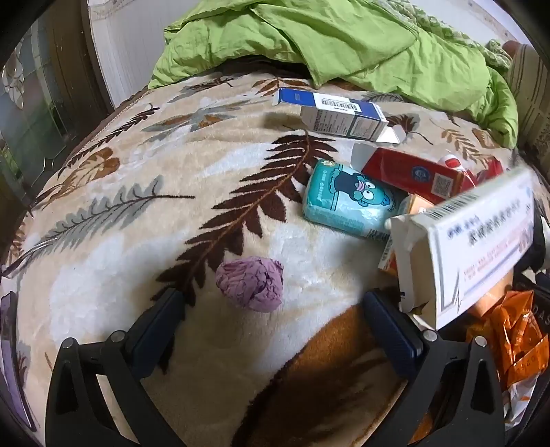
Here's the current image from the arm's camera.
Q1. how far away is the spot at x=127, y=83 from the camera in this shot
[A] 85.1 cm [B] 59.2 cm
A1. [B] 59.2 cm

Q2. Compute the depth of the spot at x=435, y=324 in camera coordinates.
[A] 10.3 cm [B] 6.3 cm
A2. [B] 6.3 cm

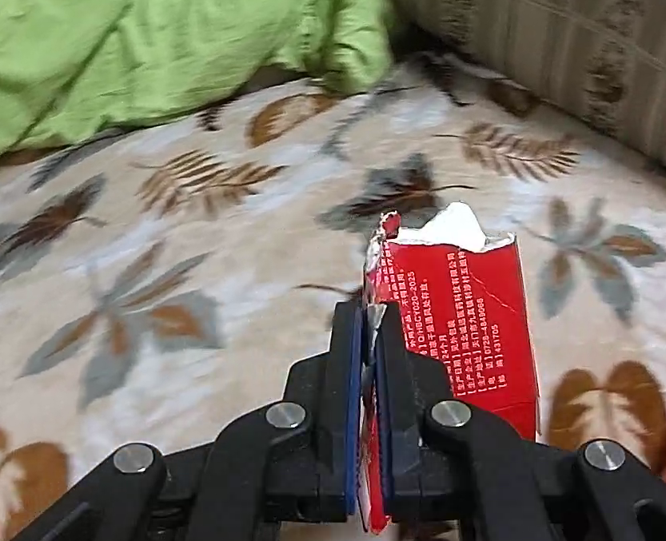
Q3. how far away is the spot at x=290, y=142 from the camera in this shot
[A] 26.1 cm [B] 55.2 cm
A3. [B] 55.2 cm

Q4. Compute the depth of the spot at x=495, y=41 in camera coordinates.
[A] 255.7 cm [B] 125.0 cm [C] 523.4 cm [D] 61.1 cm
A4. [D] 61.1 cm

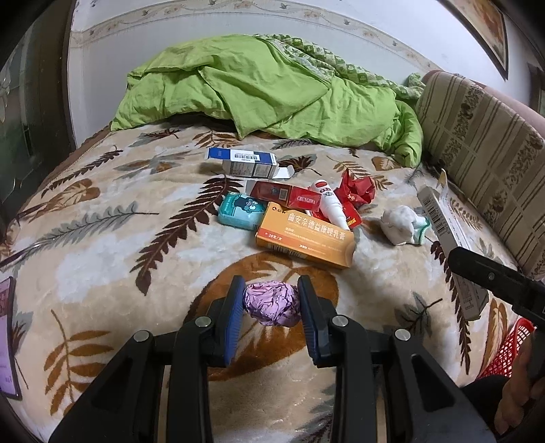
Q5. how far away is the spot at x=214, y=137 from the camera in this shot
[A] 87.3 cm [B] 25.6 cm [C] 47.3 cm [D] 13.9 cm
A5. [C] 47.3 cm

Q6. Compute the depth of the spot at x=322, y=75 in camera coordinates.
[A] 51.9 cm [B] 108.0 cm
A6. [A] 51.9 cm

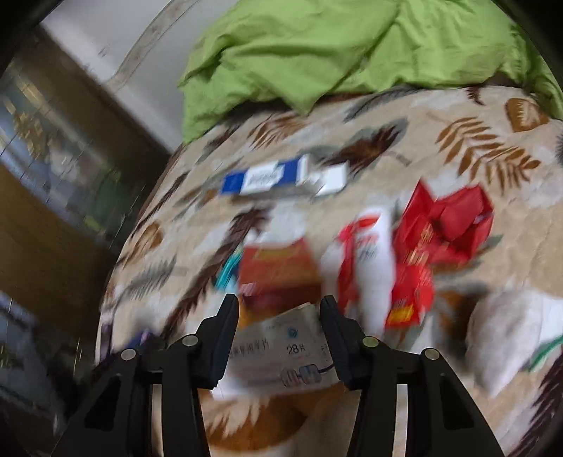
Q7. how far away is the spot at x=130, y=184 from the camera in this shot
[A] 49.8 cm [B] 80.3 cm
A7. [B] 80.3 cm

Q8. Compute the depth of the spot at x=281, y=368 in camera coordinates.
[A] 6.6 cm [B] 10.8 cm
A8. [B] 10.8 cm

